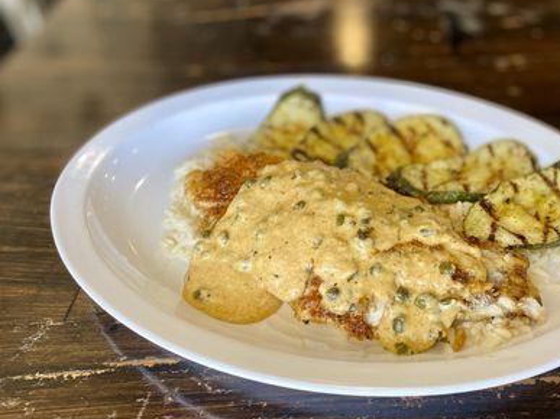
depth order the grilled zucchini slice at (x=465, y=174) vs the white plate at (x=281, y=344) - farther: grilled zucchini slice
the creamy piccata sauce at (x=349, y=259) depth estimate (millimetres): 470
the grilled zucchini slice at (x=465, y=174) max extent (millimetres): 73
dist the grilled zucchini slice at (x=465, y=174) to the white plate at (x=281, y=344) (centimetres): 14.6
